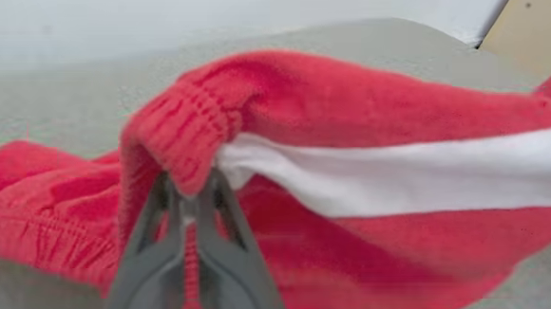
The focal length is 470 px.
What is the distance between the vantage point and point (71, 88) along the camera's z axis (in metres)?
0.301

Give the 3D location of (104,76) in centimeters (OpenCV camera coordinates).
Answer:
(-12.3, -5.7, 32.6)

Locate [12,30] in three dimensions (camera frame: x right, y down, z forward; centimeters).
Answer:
(-31.9, -15.1, 52.0)

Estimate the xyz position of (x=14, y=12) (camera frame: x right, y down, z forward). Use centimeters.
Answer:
(-31.0, -17.0, 50.8)

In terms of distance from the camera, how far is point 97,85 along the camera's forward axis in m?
0.313

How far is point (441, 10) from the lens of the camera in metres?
1.160

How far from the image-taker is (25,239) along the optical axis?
0.165 metres

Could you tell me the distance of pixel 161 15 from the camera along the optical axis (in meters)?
0.663

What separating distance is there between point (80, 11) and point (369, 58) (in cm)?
36.3

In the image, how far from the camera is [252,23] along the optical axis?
2.627 feet

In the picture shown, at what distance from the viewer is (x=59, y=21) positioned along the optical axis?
0.556m

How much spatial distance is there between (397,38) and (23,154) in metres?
0.444

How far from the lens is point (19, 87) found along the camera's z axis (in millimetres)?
289

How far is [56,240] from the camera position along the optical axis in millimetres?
163
